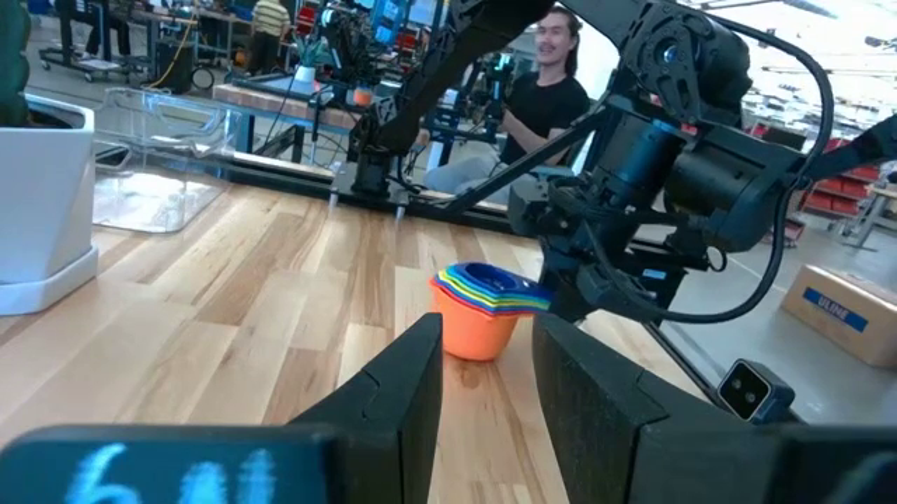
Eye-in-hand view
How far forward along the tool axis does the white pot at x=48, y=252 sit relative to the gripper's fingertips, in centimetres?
approx. 21.5 centimetres
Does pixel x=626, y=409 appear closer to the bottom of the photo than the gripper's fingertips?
yes
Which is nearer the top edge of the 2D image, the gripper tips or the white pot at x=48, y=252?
the white pot at x=48, y=252
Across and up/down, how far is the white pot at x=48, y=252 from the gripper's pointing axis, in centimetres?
left by 30.9 centimetres / down by 5.6 centimetres
